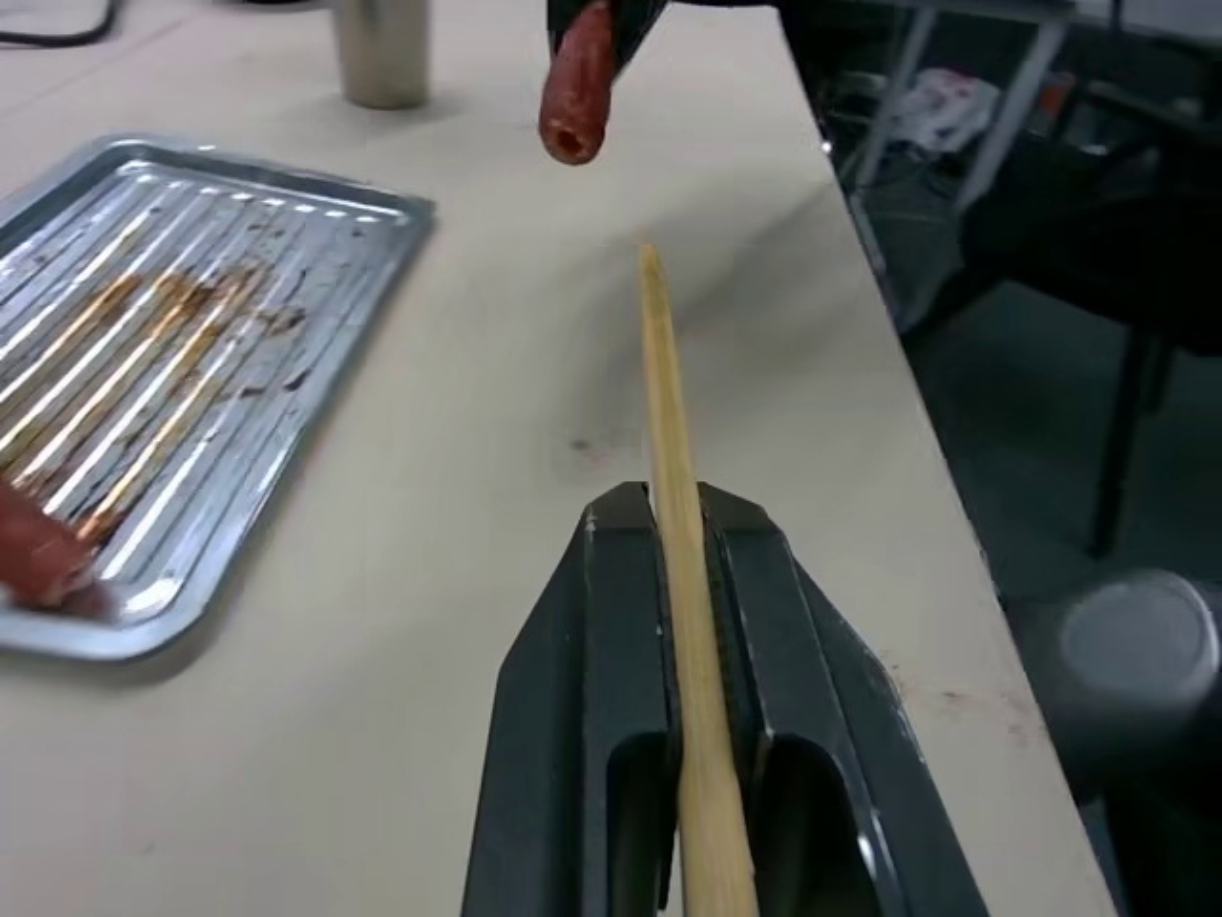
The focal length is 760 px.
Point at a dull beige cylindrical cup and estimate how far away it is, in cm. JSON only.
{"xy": [379, 33], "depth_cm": 38.7}
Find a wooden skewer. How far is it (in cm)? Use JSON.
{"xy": [718, 887], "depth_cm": 5.6}
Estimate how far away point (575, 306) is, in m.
0.280
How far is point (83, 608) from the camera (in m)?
0.164
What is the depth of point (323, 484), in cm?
20.0
